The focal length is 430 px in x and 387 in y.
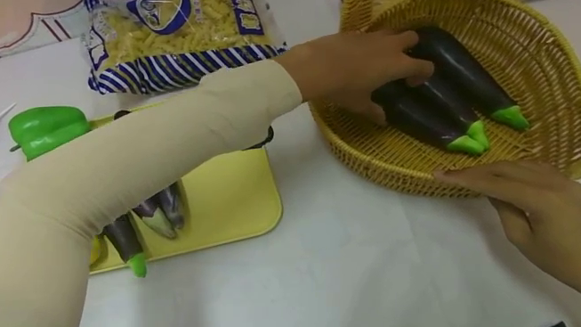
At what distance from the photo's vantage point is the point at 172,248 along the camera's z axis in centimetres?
47.0

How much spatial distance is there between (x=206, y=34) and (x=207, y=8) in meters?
0.035

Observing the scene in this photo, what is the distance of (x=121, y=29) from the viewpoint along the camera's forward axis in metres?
0.539

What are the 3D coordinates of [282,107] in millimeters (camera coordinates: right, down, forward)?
(-7, -48, 333)

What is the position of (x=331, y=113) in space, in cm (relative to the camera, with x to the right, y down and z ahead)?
(4.7, -6.6, 52.8)

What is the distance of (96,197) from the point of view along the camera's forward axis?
241 millimetres

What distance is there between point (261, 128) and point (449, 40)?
292 millimetres

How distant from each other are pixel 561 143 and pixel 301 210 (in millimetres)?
259

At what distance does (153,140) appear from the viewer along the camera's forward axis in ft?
0.868

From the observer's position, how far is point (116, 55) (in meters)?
0.512

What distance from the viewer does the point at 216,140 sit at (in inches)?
11.86

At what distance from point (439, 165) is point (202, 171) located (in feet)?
0.867

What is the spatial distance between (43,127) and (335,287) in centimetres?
38.4

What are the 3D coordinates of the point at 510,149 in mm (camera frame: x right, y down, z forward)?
(231, -16, 497)

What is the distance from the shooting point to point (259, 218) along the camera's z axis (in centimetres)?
47.8

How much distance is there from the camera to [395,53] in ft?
1.284

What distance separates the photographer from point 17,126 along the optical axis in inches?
17.97
